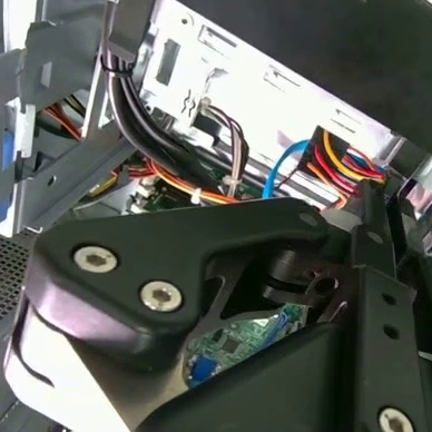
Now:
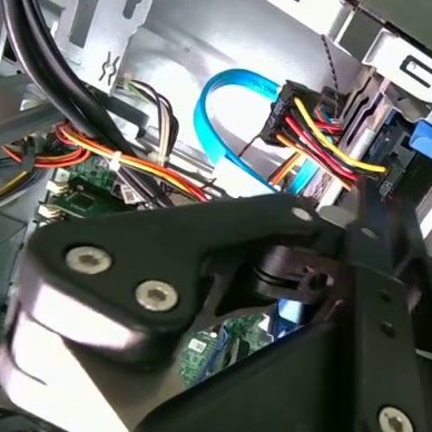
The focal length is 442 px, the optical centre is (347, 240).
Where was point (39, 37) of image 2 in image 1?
[136, 113]
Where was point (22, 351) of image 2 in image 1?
on the gripper
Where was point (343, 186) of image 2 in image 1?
hidden
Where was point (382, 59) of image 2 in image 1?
[427, 177]
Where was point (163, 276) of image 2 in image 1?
on the gripper
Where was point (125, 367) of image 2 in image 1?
on the gripper
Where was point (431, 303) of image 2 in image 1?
on the gripper
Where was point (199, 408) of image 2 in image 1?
on the gripper
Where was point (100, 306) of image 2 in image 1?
on the gripper
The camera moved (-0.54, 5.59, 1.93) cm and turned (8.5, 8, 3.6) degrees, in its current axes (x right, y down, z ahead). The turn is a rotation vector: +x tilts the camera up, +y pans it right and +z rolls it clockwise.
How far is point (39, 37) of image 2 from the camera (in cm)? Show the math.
Same point in image 1: (136, 113)
Lens distortion: too large to triangulate
Estimated depth ≈ 16.6 cm
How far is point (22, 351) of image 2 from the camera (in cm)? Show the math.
Same point in image 1: it moves with the camera, so can't triangulate
Estimated depth ≈ 7.2 cm
